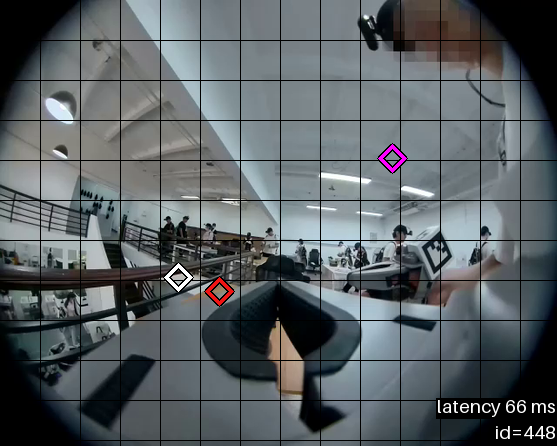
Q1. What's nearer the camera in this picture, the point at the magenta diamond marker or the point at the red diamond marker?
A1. The point at the red diamond marker is closer to the camera.

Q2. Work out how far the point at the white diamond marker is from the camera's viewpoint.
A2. Its depth is about 9.1 ft.

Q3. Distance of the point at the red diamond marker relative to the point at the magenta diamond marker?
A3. About 15.0 ft apart.

